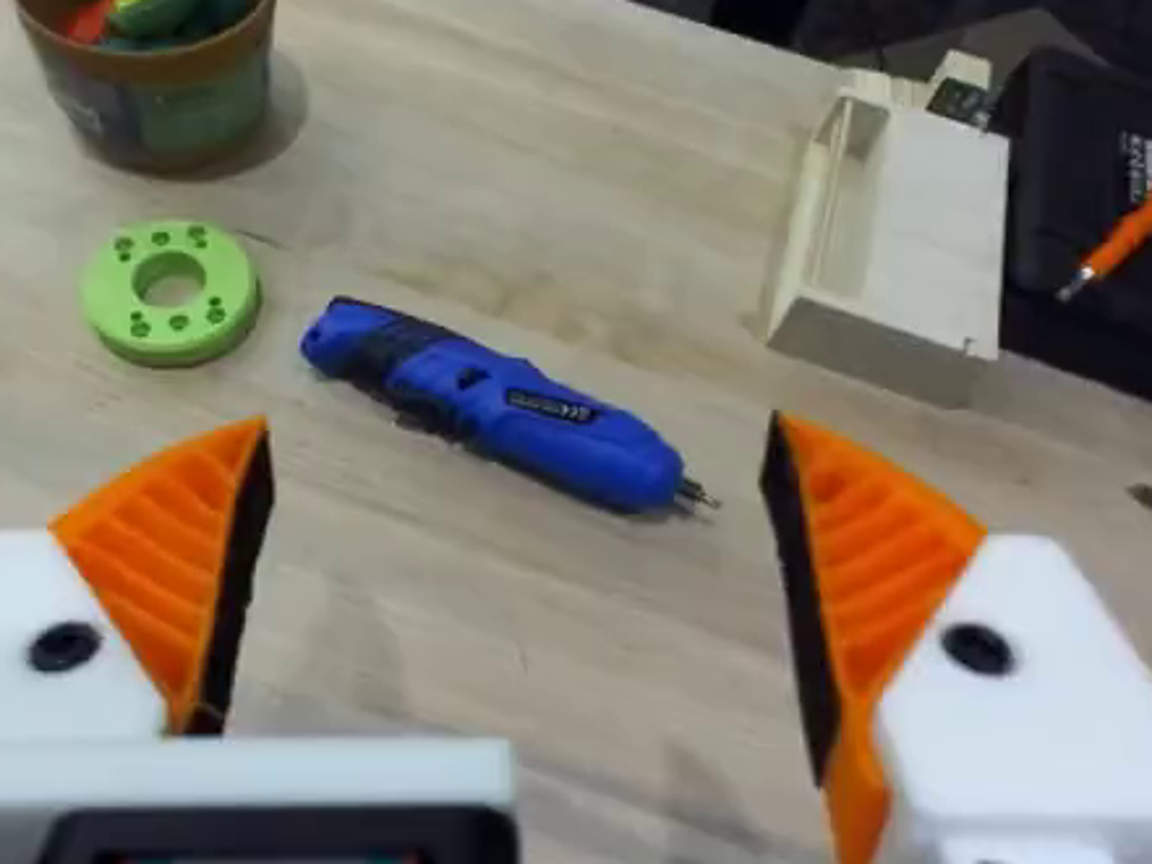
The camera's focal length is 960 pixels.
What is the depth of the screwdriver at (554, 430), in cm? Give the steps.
Physical size ≈ 22.2 cm
Endpoints: (311, 324), (705, 497)
Size in pixels = √((705 - 311)² + (497 - 324)²) = 430 px
Distance = focal length · physical size / size in pixels = 960 · 22.2 / 430 = 49.6 cm
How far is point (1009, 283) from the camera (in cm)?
54.4
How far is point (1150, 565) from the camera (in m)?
0.517
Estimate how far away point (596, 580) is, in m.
0.474
